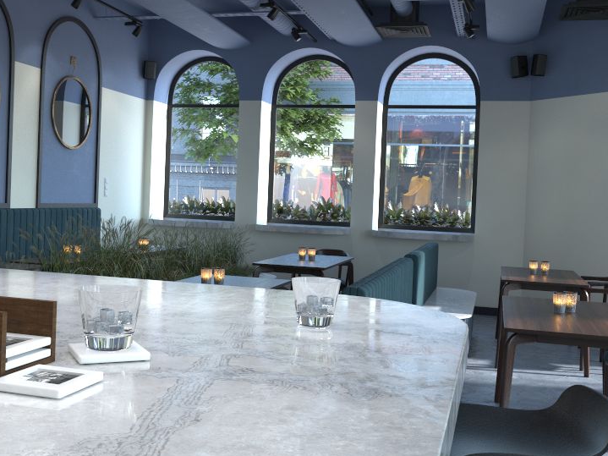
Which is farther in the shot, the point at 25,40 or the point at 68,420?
the point at 25,40

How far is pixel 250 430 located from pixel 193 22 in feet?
27.3

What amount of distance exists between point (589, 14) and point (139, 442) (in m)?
8.00

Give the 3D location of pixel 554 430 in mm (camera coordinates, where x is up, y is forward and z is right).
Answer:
(-492, 1863, 609)

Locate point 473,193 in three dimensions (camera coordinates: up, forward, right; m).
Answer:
(0.46, 9.99, 2.23)

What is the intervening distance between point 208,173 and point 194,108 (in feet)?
3.19

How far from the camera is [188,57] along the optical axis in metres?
10.7

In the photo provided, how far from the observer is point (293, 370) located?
1239 millimetres

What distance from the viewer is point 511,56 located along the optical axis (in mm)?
9360

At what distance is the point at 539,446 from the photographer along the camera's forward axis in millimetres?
1750

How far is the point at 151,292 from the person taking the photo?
2.11 meters

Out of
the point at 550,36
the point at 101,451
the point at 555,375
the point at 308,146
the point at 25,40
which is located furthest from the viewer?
the point at 308,146

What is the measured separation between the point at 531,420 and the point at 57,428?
1365 millimetres

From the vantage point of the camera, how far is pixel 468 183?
10.0m

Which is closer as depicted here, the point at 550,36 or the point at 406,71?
the point at 550,36

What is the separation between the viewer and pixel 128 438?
0.86m

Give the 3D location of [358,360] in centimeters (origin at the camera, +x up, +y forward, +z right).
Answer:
(-24, 134, 10)

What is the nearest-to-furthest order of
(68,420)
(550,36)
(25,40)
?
(68,420) → (25,40) → (550,36)

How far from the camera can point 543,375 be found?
6.28 meters

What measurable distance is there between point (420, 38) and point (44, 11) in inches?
181

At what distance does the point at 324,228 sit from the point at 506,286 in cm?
359

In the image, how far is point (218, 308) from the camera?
1873 mm

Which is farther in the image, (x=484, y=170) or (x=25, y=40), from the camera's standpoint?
(x=484, y=170)
